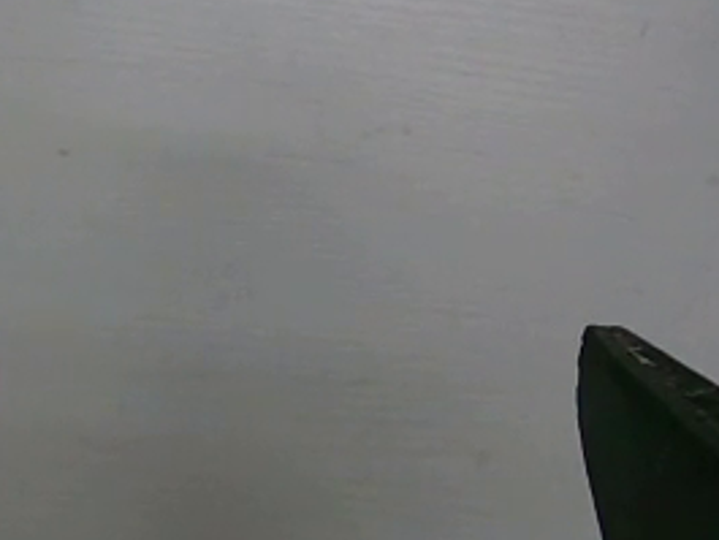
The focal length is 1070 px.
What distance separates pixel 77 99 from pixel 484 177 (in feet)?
0.440

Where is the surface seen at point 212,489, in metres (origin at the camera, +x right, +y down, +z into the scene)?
(-0.050, 0.074, 0.361)

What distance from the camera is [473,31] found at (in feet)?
1.123

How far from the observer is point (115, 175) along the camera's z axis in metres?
0.341

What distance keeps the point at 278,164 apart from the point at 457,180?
0.059 m

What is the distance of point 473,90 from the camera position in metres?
0.346

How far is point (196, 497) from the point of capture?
1.186 ft

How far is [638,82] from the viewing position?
1.146ft

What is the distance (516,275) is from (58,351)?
0.154m

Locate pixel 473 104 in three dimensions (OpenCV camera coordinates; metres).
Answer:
(0.037, -0.054, 0.346)

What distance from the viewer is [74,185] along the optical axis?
1.117ft

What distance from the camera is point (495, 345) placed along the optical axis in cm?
36.1

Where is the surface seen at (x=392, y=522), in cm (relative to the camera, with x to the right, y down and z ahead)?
(1.1, 8.6, 36.8)

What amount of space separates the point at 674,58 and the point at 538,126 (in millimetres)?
49

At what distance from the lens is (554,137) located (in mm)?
350

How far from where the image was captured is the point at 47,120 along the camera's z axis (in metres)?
0.336

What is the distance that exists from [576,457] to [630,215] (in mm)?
84

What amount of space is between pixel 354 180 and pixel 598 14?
95 mm
